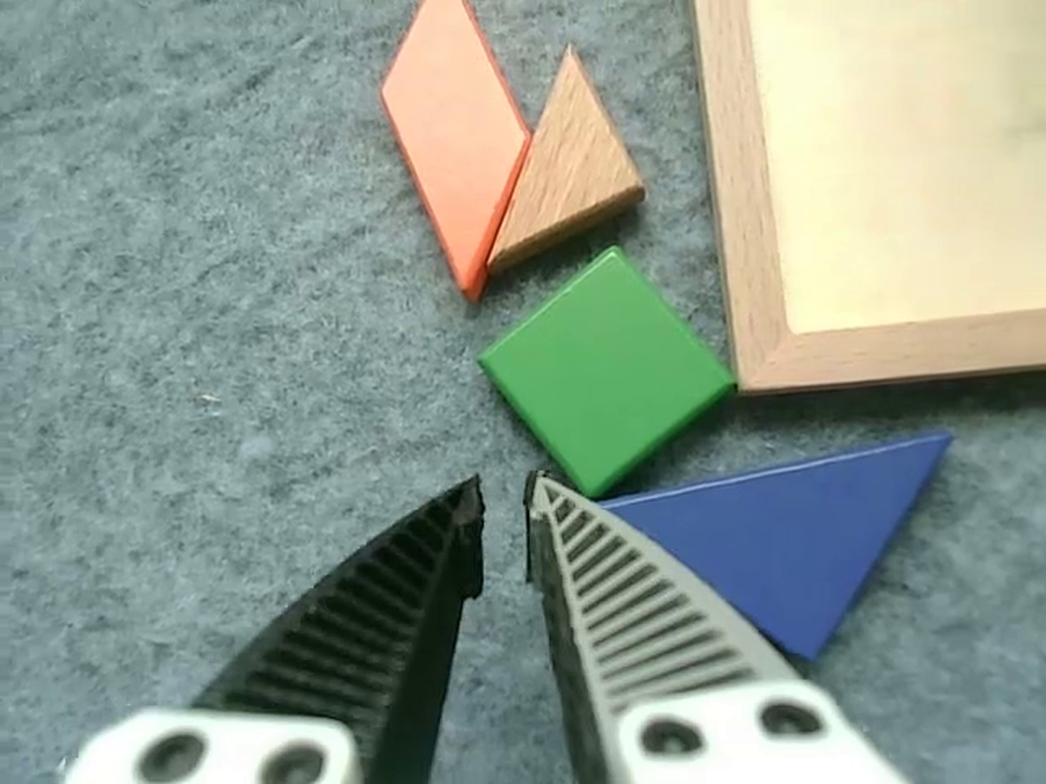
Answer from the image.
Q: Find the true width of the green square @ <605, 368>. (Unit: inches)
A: 1.4 in
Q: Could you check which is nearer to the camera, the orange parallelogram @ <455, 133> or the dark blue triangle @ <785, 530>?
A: the dark blue triangle
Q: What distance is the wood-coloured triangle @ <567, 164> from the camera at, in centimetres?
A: 14.6 cm
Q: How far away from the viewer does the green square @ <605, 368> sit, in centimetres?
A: 13.9 cm
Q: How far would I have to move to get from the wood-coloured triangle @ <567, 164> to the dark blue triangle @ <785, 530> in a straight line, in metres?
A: 0.080 m
